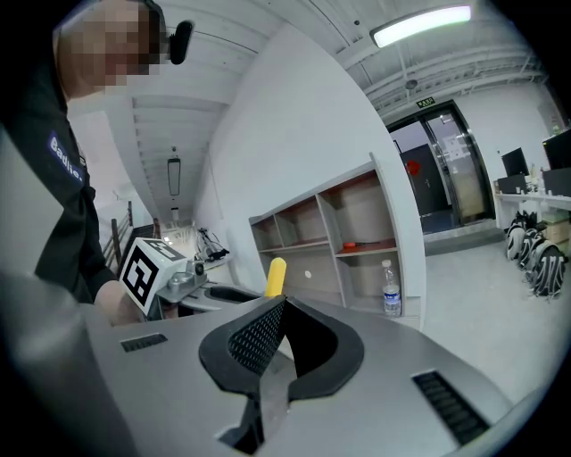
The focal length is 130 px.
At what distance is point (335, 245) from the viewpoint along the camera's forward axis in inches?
21.83

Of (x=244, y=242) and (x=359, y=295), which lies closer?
(x=359, y=295)

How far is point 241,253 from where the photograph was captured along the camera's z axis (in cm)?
149.0

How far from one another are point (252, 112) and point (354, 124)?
896 millimetres

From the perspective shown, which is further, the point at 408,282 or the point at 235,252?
the point at 235,252

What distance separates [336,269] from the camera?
21.26 inches

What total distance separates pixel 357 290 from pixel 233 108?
1920 mm

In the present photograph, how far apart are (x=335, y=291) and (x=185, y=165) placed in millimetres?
2899

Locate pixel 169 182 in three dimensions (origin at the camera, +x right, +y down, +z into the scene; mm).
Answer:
(-1948, -759, 1767)

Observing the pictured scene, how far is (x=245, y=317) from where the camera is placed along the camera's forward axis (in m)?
0.066

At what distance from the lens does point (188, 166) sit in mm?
2038

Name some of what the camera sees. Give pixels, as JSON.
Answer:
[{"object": "yellow handle", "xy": [276, 278]}]

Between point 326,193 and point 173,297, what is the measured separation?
0.589 m

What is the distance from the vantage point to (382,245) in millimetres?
441

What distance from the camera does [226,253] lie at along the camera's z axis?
141.9cm

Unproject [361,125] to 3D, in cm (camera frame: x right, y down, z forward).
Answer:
(31.4, -43.2, 44.3)

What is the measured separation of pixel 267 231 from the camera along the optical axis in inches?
40.69
